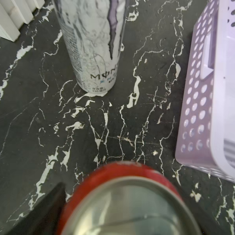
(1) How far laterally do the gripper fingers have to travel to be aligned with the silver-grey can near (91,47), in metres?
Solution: 0.021 metres left.
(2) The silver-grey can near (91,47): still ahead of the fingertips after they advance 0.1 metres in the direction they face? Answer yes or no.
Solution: No.
